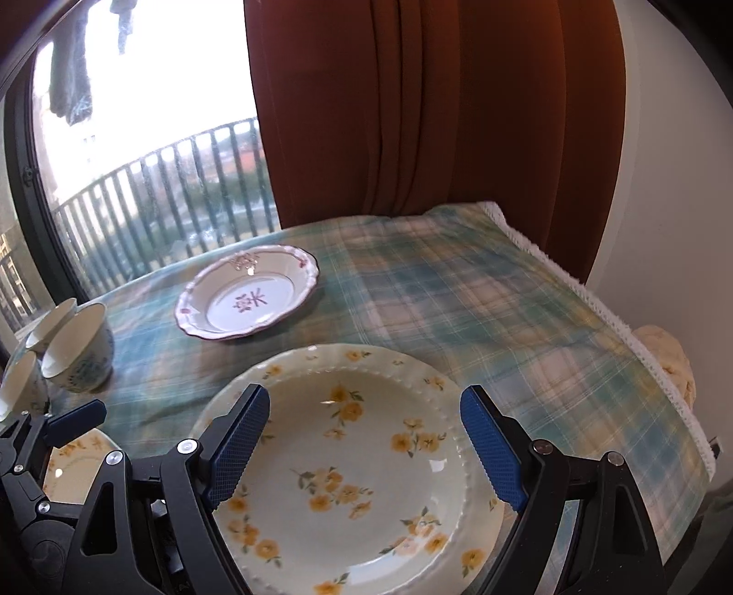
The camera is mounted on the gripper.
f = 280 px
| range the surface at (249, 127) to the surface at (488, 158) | 454 mm. |
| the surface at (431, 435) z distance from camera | 168 mm. |
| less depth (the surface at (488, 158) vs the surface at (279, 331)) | The surface at (279, 331). |
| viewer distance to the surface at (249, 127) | 437 mm. |
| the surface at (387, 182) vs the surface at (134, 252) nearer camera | The surface at (387, 182). |
